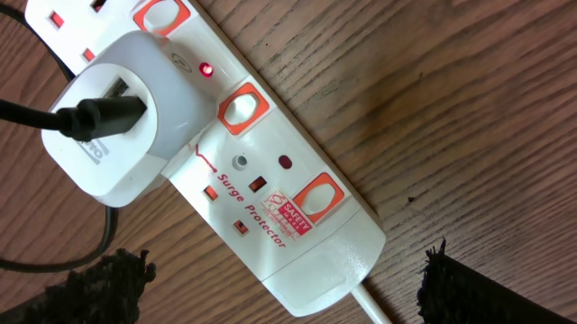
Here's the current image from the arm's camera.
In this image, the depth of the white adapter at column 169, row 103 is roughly 0.104 m.
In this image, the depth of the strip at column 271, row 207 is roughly 0.140 m.
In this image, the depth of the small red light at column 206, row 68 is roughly 0.131 m.
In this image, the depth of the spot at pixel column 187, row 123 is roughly 0.109 m.
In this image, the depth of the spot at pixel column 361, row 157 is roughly 0.154 m.
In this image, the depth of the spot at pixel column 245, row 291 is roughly 0.186 m.
